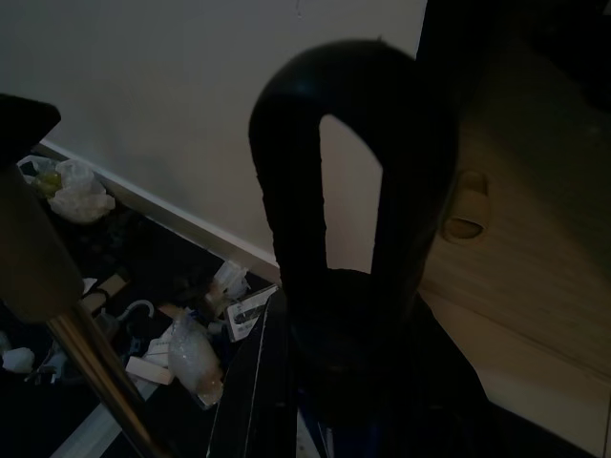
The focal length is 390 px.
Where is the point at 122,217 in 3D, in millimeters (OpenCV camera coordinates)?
(-412, -21, 905)

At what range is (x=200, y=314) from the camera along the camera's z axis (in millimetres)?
756

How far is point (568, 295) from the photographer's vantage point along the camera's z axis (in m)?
0.81

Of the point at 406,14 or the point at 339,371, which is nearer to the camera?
the point at 339,371

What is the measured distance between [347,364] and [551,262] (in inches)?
35.64

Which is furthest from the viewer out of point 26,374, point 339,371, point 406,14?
point 26,374

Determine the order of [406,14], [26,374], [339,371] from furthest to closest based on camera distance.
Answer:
[26,374]
[406,14]
[339,371]

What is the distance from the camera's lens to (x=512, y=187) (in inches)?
32.74

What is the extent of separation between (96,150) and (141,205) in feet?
0.51

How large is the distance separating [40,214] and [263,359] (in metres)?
0.12

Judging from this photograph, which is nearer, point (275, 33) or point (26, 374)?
point (275, 33)

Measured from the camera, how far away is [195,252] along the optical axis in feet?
2.83

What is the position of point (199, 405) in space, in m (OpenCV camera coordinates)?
(-0.172, 0.310, 0.666)

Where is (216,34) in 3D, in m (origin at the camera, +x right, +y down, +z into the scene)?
(-0.088, -0.203, 0.409)

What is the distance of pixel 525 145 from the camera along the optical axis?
2.663 feet

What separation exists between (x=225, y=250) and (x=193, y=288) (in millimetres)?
103

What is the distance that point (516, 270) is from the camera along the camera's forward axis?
828 millimetres

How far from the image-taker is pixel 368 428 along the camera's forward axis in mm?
75

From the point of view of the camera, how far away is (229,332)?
73.0 cm

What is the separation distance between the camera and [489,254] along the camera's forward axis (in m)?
0.83

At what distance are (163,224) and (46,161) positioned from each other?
332 mm

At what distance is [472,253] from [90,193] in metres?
0.90

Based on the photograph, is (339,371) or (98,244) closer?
(339,371)
